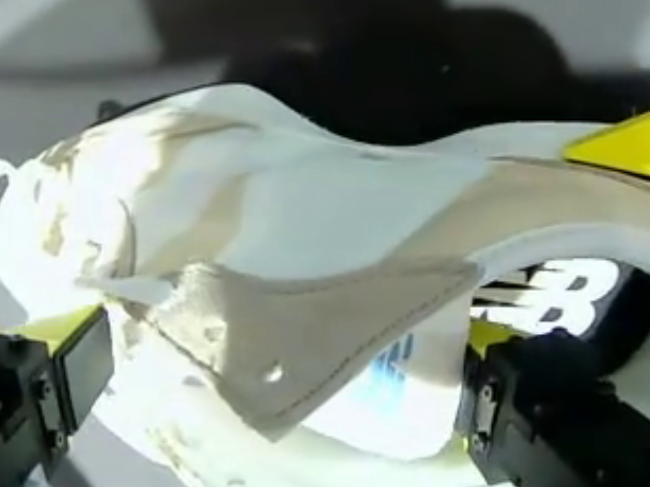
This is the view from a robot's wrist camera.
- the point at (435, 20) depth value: 13.8 cm
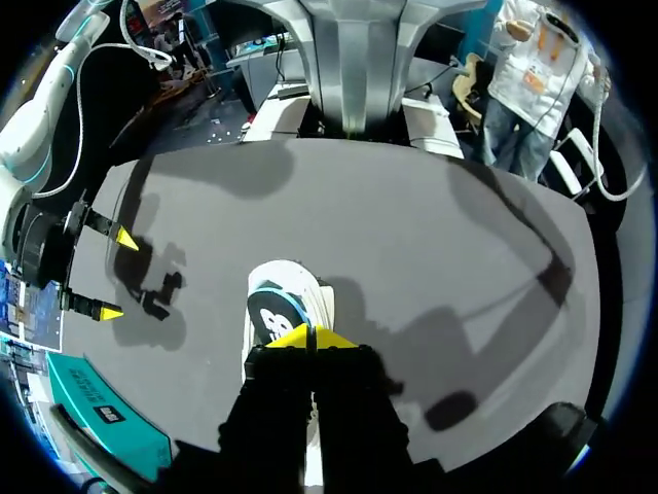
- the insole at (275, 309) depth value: 18.1 cm
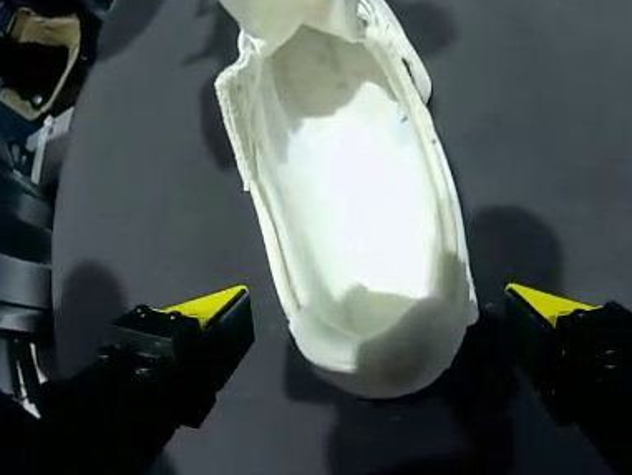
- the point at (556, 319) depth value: 7.3 cm
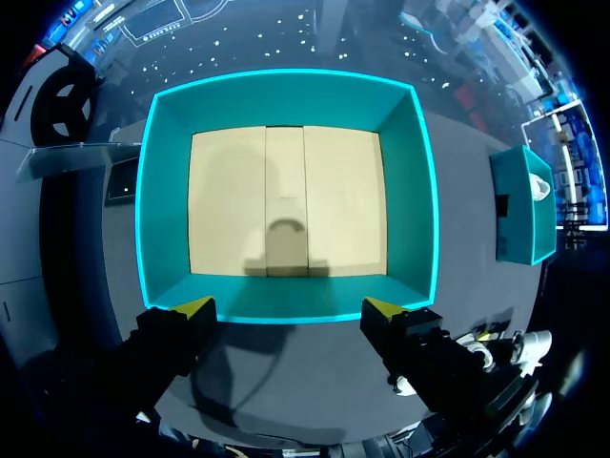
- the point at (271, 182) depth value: 32.9 cm
